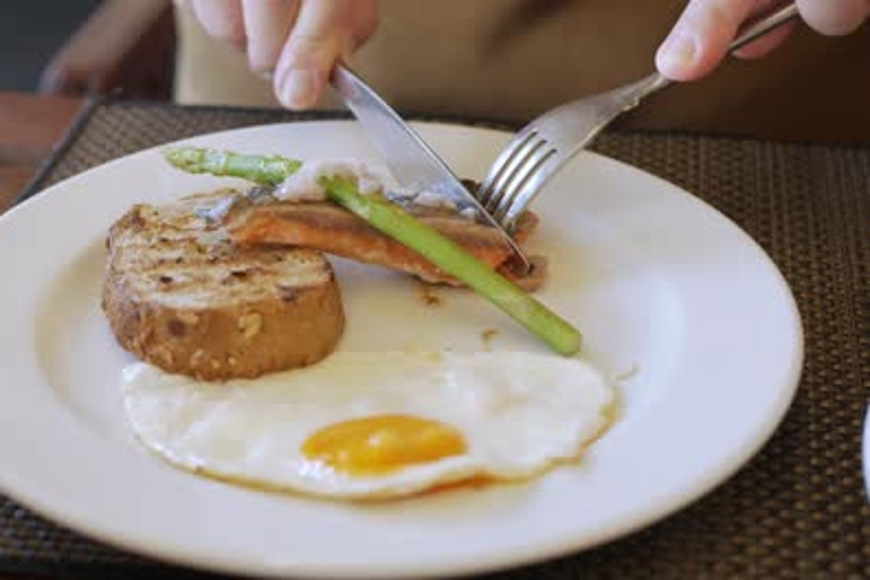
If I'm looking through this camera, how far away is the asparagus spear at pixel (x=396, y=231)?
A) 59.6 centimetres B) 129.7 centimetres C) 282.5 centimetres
A

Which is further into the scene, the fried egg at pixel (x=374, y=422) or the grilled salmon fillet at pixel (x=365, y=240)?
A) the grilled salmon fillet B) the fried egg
A

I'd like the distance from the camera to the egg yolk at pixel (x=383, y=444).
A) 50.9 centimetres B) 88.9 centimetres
A

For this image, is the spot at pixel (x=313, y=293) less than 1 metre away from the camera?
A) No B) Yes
B

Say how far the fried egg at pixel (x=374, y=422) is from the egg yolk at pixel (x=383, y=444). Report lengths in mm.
13 millimetres

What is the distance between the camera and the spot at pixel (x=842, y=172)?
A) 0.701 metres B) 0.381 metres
A

